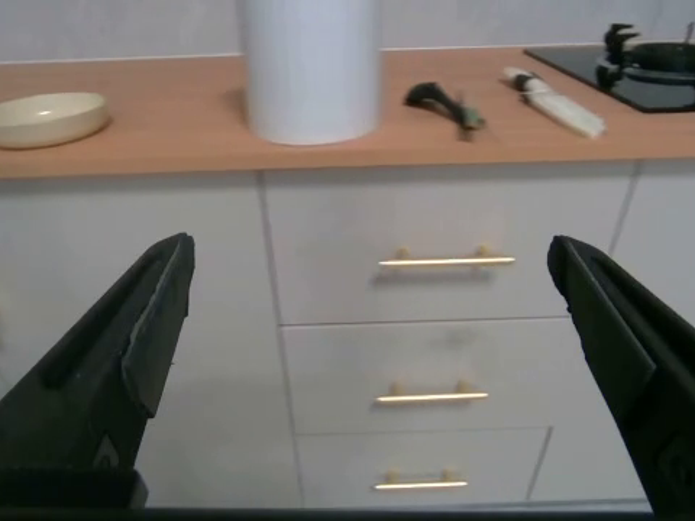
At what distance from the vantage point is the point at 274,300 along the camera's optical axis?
1.885 ft

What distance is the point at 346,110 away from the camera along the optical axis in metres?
0.461

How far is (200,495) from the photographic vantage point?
825 mm

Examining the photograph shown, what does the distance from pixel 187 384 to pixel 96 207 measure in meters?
0.279

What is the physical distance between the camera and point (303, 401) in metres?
0.675

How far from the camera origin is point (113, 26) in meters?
0.904

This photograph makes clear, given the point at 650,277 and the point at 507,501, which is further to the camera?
the point at 507,501

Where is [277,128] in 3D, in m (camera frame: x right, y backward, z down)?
(-0.069, -0.469, -0.130)

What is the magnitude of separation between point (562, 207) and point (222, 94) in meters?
0.464

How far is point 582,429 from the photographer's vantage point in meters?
0.738

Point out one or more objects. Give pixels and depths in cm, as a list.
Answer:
- drawers [445, 311]: 59.4 cm

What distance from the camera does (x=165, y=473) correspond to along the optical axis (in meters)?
0.786

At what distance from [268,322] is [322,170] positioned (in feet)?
0.705

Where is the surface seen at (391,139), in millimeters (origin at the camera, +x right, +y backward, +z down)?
(45, -484, -122)

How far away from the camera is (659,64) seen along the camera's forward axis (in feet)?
2.265

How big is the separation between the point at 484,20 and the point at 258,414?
2.634 feet

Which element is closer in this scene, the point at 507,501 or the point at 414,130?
the point at 414,130
